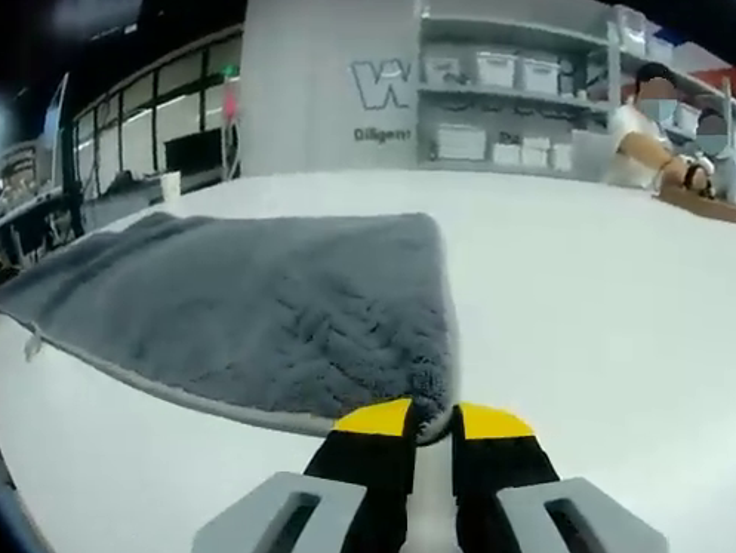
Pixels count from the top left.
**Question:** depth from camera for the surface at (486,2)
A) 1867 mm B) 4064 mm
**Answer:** A

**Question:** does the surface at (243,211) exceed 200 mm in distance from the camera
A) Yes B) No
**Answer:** A

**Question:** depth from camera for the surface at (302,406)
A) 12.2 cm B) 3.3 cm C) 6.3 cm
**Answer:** A

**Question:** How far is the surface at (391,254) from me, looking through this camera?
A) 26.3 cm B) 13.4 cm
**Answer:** A

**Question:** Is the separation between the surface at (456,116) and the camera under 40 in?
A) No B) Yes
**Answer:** A

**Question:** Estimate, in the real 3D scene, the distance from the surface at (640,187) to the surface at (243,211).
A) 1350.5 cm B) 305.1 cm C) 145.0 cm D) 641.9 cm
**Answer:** C

